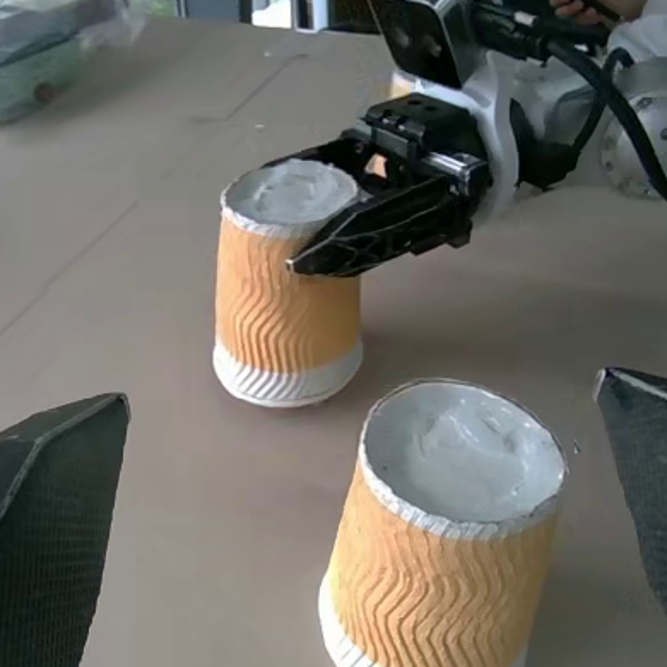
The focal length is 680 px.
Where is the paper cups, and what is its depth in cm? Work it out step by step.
Location: (288, 303)
Opposite edges: (287, 161), (287, 407)
Size in the image = 407 - 161 = 246 px
Physical size: about 10.4 cm
Depth = focal length * physical size / size in the image = 680 * 10.4 / 246 = 28.7 cm
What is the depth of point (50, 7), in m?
0.58
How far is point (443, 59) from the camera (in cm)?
26.9
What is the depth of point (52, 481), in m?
0.07
